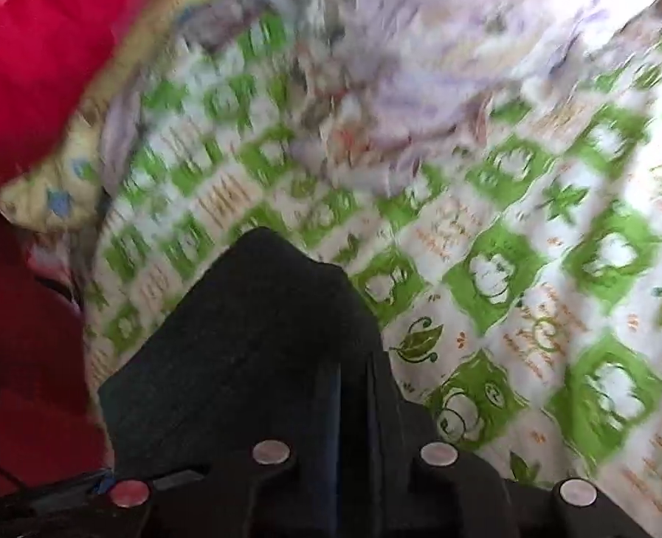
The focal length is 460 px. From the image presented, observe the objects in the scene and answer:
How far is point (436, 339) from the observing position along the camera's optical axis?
7.96 inches

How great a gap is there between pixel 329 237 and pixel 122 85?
0.211 metres

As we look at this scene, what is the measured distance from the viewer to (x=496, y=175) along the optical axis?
229mm

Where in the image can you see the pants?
[250, 344]

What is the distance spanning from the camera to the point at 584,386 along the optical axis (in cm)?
15.3

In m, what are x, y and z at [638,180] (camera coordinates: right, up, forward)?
(0.143, 0.040, 0.173)

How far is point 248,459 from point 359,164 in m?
0.235

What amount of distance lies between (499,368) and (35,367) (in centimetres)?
36.8

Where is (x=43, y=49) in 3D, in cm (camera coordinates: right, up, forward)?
(-14.4, 10.6, 17.1)

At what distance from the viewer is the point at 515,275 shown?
0.195 m

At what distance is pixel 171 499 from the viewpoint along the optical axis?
70 mm

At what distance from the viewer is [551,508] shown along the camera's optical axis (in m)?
0.065

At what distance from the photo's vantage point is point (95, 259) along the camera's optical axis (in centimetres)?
35.6

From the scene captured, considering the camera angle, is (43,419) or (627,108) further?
(43,419)

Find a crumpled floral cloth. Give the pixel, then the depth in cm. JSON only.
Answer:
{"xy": [501, 4], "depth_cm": 21.3}

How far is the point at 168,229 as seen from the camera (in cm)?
33.2

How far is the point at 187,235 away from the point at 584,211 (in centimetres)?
26.4

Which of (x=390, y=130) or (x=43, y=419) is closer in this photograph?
(x=390, y=130)

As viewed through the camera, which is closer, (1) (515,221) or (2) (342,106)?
(1) (515,221)
